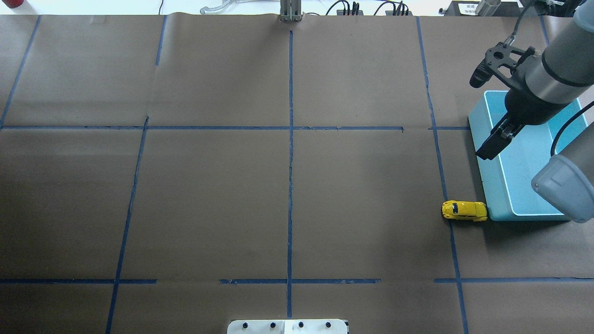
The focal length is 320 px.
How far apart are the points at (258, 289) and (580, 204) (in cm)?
61.2
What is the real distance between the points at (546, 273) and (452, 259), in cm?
21.9
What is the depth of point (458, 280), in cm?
76.1
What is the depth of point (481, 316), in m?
0.735
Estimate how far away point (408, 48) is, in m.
0.995
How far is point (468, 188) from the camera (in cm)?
84.1
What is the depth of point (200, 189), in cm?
83.2
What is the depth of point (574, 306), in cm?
74.4
